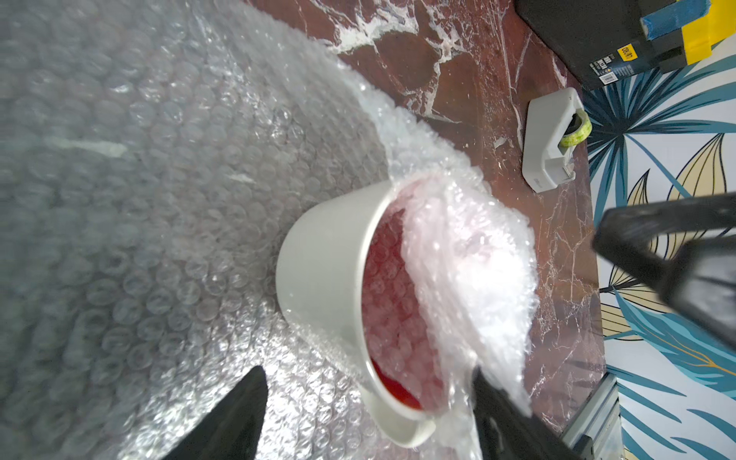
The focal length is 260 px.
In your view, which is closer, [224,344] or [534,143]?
[224,344]

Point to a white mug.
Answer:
(323,270)

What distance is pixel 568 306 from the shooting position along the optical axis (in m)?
0.402

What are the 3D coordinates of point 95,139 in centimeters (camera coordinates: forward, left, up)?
(10.3, 10.9, 3.4)

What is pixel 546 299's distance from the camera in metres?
0.354

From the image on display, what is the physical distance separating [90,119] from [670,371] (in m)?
0.816

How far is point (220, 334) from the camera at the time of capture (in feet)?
0.406

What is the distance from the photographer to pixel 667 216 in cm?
8.2

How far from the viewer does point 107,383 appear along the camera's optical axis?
100 millimetres

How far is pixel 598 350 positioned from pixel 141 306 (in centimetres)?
66.9

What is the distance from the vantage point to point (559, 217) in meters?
0.404

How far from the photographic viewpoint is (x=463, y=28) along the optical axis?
270 millimetres

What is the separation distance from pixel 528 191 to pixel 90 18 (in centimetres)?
40.4

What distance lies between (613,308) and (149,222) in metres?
0.756

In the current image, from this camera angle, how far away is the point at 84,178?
0.100m

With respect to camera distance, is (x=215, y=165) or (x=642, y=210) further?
(x=215, y=165)

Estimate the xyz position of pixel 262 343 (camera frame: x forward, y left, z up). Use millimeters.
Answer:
(135, 55, -56)

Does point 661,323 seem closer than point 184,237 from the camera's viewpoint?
No
